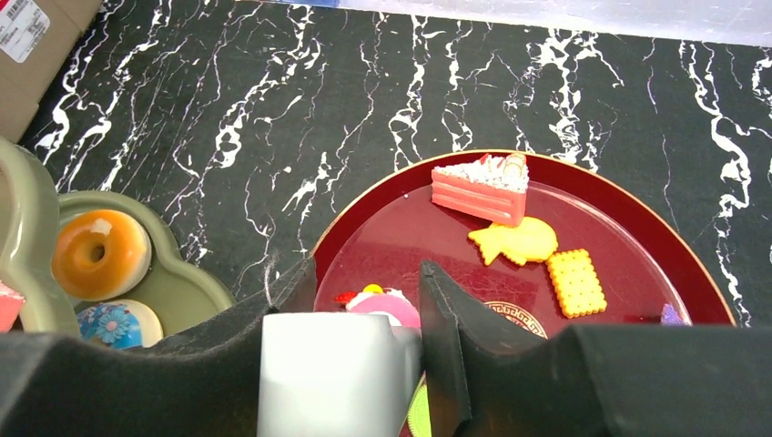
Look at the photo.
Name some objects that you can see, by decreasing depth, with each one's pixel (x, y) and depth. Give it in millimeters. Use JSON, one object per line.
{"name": "green plastic tray", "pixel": [182, 295], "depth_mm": 299}
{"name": "red round tray", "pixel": [642, 265], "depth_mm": 298}
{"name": "orange donut", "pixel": [103, 254], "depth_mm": 290}
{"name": "yellow fish-shaped cracker", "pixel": [534, 239], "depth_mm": 290}
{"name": "yellow square biscuit", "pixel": [577, 287], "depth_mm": 283}
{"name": "pink cake slice", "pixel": [493, 189], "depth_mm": 281}
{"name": "blue flower cookie", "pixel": [120, 324], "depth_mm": 266}
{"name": "green plastic tray", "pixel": [28, 195], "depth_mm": 181}
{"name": "pink cake slice", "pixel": [11, 302], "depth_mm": 156}

